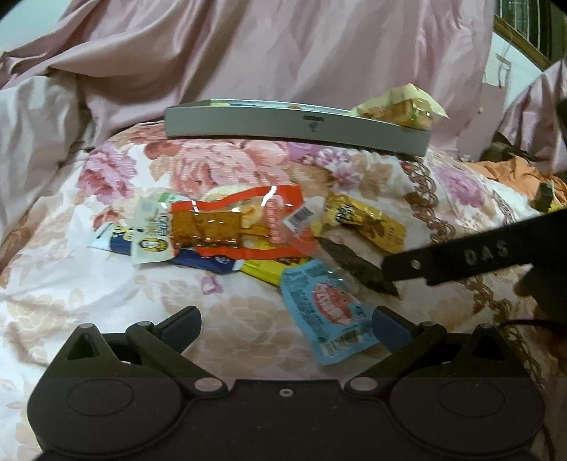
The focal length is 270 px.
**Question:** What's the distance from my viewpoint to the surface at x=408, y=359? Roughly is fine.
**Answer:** 70 mm

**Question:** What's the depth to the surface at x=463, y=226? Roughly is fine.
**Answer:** 319 mm

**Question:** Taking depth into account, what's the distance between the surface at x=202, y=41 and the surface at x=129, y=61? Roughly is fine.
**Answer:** 156 mm

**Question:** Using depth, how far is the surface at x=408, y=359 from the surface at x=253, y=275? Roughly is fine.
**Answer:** 162 mm

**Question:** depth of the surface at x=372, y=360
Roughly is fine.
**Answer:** 168 mm

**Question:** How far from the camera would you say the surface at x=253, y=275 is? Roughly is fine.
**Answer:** 218 mm

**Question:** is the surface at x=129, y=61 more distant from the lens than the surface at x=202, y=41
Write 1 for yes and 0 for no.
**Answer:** 0

